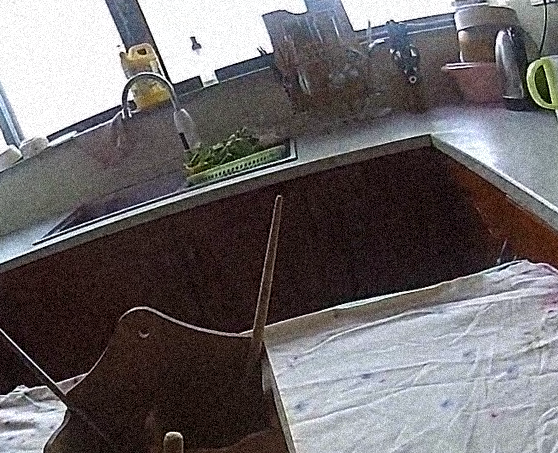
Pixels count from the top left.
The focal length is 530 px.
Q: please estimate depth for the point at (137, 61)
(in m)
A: about 1.80 metres
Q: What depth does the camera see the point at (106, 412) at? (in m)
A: about 0.32 metres
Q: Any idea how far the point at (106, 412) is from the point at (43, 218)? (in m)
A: about 1.78 metres
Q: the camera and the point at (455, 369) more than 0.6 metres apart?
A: no
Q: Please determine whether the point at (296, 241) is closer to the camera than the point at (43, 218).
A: yes
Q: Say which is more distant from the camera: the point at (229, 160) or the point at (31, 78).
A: the point at (31, 78)
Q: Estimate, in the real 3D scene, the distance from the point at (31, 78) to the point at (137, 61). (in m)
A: about 0.55 metres
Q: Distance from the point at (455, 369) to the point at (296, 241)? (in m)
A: about 0.91 metres
